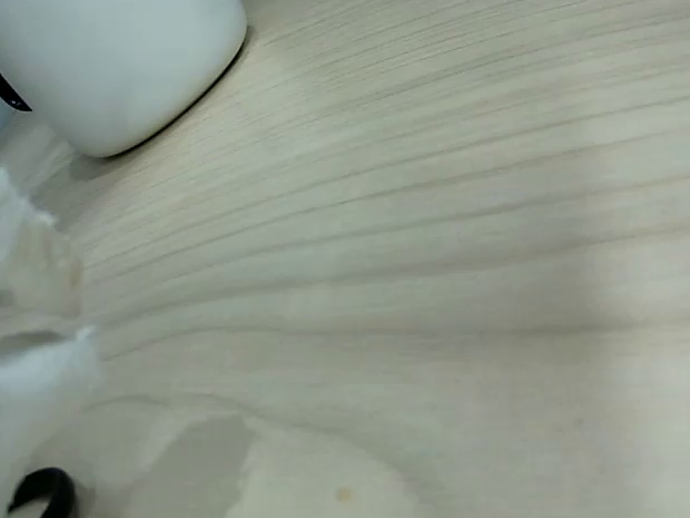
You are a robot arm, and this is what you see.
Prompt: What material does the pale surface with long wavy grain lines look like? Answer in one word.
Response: Wood

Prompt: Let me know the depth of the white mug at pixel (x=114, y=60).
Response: About 0.170 m

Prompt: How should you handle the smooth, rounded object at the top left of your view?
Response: Grip it gently but firmly and keep it upright, since its smooth sides could slip.

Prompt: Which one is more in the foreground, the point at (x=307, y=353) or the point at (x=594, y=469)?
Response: The point at (x=594, y=469)

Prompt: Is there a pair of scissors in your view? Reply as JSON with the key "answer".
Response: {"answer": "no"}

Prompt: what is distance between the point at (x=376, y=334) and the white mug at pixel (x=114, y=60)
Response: About 0.127 m

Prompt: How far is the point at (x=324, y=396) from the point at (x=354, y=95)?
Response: About 0.077 m

